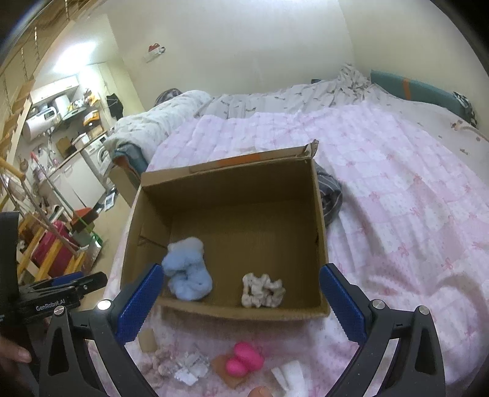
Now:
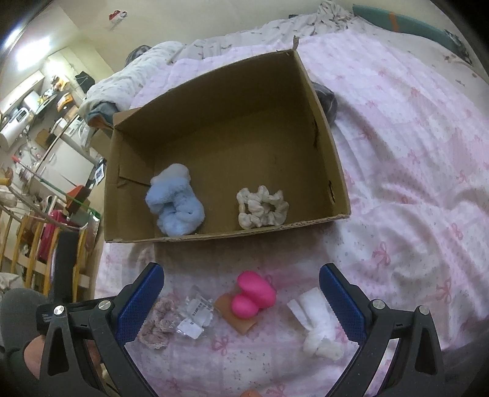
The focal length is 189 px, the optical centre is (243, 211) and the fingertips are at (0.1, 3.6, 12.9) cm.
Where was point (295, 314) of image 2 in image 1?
[276, 378]
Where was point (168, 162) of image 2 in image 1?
[185, 230]
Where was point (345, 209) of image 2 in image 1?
[328, 309]
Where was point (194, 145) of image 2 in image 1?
[211, 221]
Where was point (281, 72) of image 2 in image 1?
[296, 175]
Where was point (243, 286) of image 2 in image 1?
[238, 352]
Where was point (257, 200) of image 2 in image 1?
[259, 286]
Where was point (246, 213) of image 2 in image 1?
[249, 295]
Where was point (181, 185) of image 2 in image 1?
[196, 259]
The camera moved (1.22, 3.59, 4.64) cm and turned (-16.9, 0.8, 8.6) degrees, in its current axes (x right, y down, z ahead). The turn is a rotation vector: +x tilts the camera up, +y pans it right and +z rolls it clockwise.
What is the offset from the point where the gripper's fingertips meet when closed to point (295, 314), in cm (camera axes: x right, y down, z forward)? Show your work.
In image 1: (276, 378)
Lens distortion: too large to triangulate
Depth ≈ 15.0 cm
Right of the camera ≈ 4.8 cm
Down from the camera ≈ 9.5 cm
From the fingertips = (right, down, depth) − fingertips = (4.8, 9.5, 15.0) − (0.1, 3.6, 12.9) = (4.7, 5.9, 2.1) cm
Between the fingers? no
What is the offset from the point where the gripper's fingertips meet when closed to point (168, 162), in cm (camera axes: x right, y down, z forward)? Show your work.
In image 1: (185, 230)
Lens distortion: too large to triangulate
Depth ≈ 30.7 cm
Right of the camera ≈ -13.2 cm
Down from the camera ≈ -8.7 cm
From the fingertips = (right, down, depth) − fingertips = (-13.2, -8.7, 30.7) − (0.1, 3.6, 12.9) = (-13.3, -12.3, 17.8) cm
Between the fingers? no
